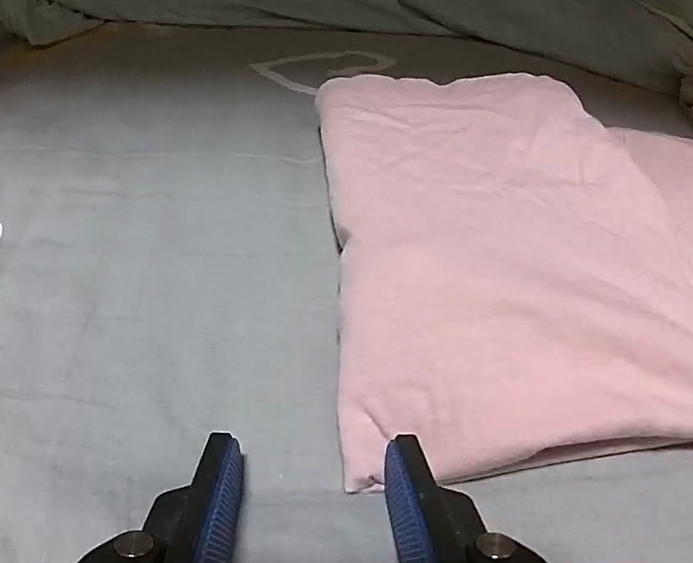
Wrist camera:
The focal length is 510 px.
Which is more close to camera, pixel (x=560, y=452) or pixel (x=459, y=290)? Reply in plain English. Should be pixel (x=560, y=452).
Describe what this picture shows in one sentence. A folded pink cloth lies on a grey fabric surface, with the two black and blue fingers of a gripper reaching in from the bottom edge.
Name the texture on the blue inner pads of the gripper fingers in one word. Ridged
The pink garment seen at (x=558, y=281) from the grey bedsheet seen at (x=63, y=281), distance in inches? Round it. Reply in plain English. About 6 inches, straight-line.
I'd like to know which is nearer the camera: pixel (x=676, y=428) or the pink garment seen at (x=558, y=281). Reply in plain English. Pixel (x=676, y=428) is closer.
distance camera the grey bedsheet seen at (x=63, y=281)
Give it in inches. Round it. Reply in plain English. Looks like 6 inches.
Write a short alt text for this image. Gripper fingers beside a folded pink cloth on grey fabric.
